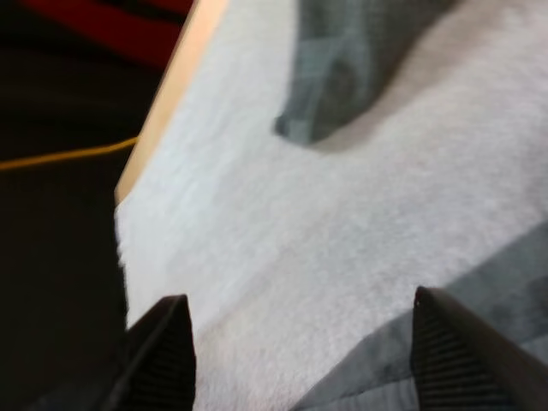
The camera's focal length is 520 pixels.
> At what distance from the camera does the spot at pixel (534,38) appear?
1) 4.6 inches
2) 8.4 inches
2
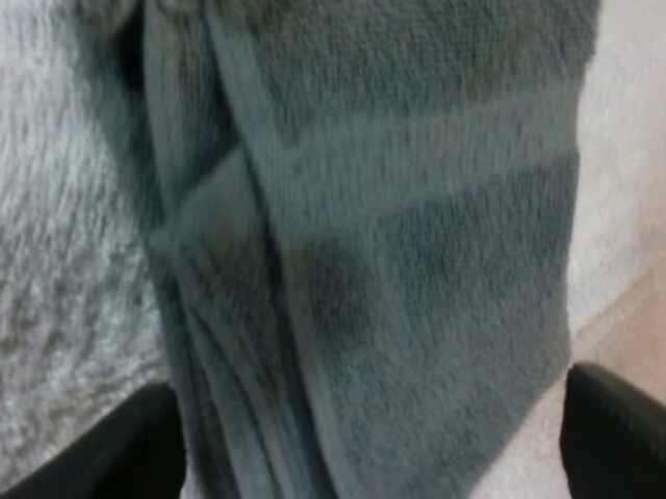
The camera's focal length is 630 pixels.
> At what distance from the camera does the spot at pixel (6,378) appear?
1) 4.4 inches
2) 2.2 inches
1
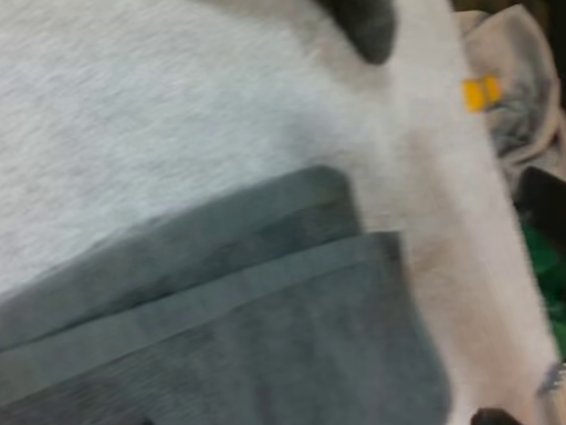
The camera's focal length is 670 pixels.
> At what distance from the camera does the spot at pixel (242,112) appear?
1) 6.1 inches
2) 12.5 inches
2
